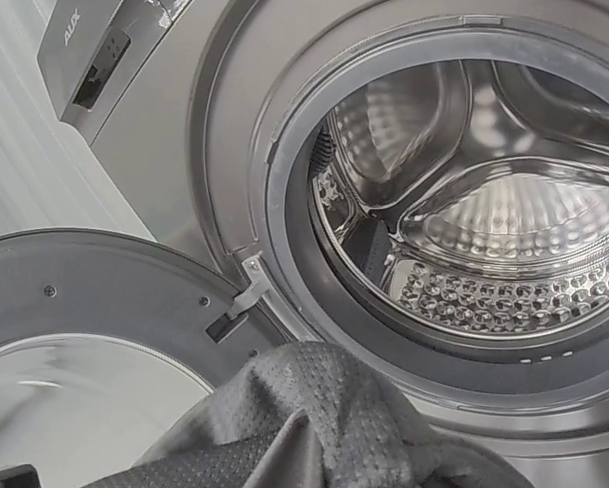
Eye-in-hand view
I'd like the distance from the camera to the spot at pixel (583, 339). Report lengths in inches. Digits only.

12.0

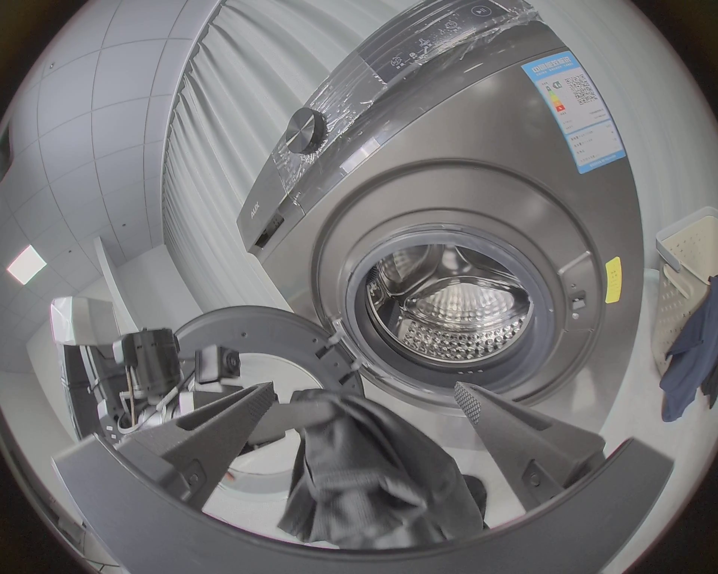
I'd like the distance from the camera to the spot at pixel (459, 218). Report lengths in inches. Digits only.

7.4

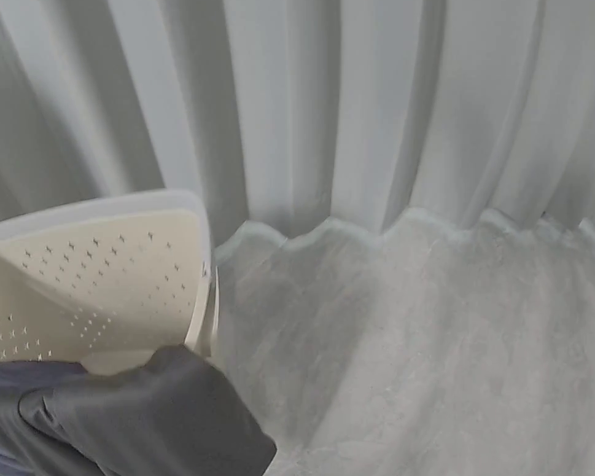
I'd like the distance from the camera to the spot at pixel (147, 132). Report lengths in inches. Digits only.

24.6

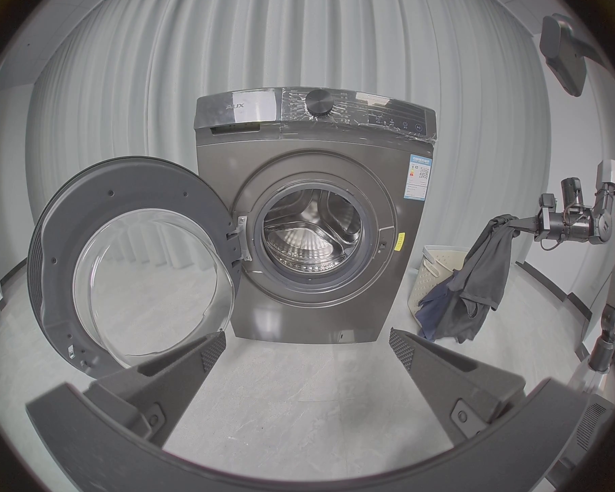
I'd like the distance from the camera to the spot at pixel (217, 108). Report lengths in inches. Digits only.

12.1

